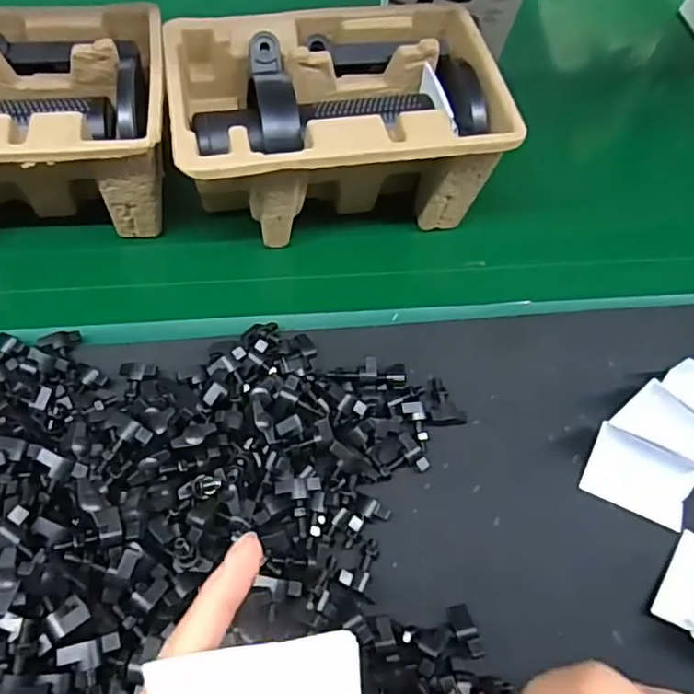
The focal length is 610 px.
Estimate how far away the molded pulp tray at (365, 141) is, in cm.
44.8
